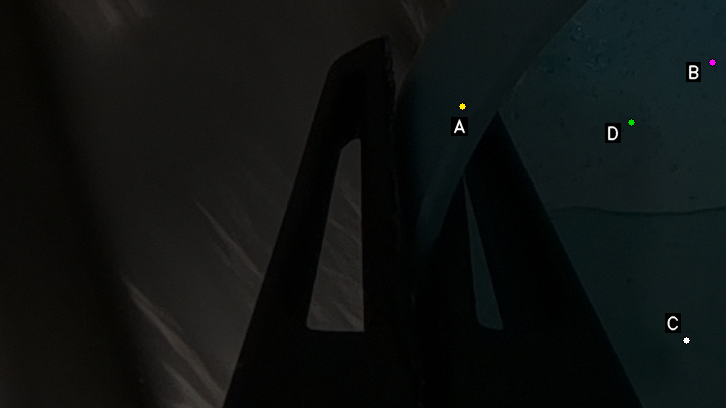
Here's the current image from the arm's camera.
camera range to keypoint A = 9.2 cm
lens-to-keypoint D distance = 14.5 cm
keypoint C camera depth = 15.5 cm
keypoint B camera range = 14.1 cm
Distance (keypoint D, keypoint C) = 4.0 cm
